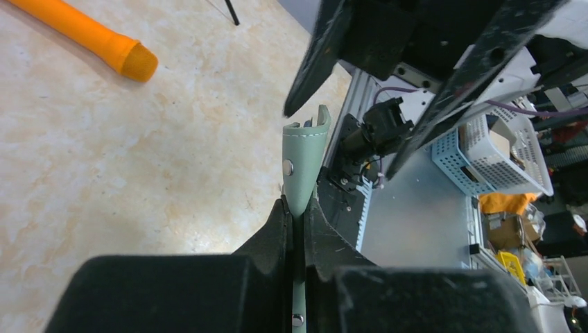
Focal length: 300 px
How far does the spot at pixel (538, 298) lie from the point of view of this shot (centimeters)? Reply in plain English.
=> Looking through the camera, the spot at pixel (538, 298) is about 87.7 centimeters away.
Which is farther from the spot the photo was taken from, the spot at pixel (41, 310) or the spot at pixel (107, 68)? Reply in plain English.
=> Given the spot at pixel (41, 310) and the spot at pixel (107, 68), the farther one from the lens is the spot at pixel (107, 68).
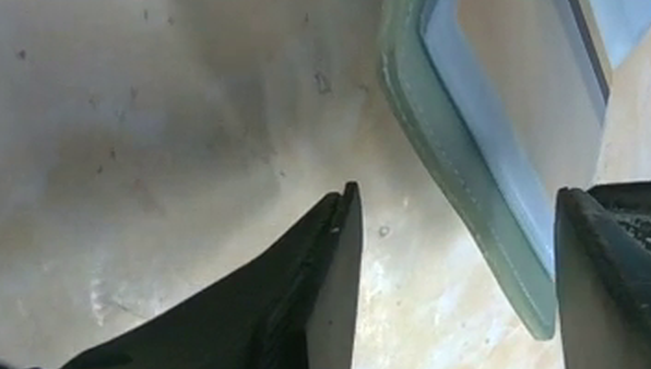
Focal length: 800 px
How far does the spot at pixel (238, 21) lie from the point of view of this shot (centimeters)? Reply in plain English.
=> Looking through the camera, the spot at pixel (238, 21) is about 13.8 centimeters away.
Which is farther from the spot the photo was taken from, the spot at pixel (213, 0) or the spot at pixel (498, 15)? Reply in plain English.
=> Given the spot at pixel (213, 0) and the spot at pixel (498, 15), the farther one from the lens is the spot at pixel (498, 15).
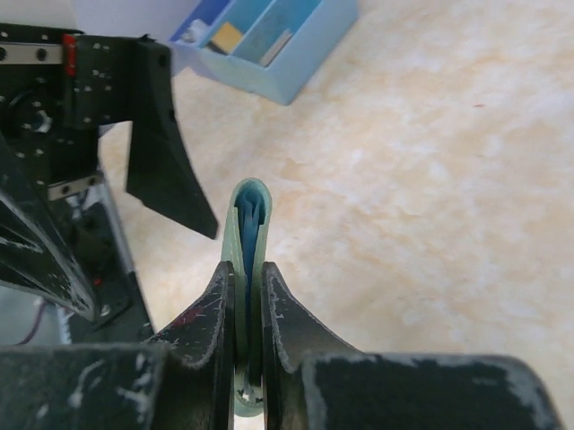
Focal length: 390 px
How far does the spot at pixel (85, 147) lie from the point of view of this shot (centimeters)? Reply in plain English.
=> Looking through the camera, the spot at pixel (85, 147) is about 23.4 centimeters away.
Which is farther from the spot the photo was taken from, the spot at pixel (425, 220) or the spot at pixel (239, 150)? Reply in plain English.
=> Given the spot at pixel (425, 220) and the spot at pixel (239, 150), the farther one from the lens is the spot at pixel (239, 150).
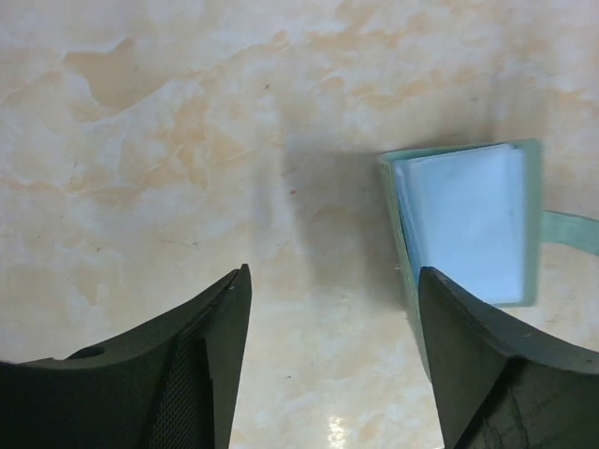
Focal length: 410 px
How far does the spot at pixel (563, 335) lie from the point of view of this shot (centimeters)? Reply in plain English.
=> Looking through the camera, the spot at pixel (563, 335) is about 30.1 centimeters away.
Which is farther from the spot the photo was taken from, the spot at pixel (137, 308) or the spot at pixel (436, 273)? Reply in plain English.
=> Given the spot at pixel (137, 308) and the spot at pixel (436, 273), the farther one from the lens is the spot at pixel (137, 308).
